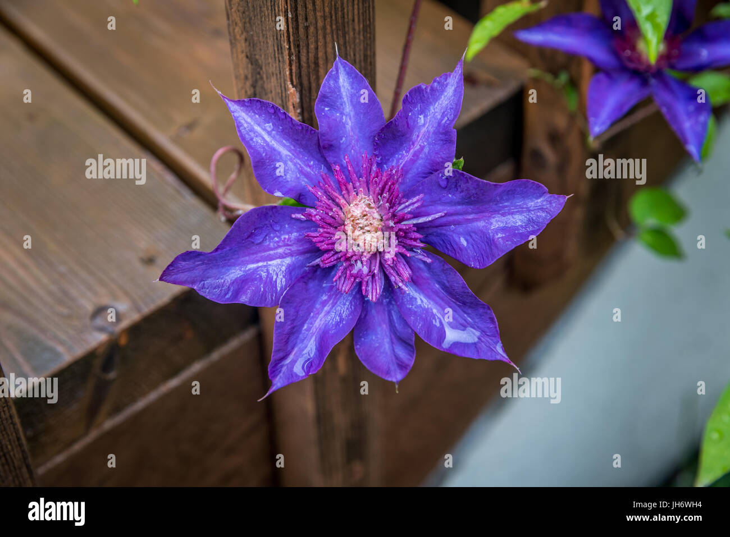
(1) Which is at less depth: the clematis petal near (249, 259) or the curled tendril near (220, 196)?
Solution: the clematis petal
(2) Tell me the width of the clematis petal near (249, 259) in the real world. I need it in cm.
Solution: around 3.1cm
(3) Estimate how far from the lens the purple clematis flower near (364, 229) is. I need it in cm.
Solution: around 35.0cm
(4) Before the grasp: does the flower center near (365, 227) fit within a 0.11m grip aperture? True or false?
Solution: true
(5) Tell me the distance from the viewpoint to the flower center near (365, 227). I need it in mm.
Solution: around 349mm
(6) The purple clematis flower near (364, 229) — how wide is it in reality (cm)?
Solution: around 14.0cm
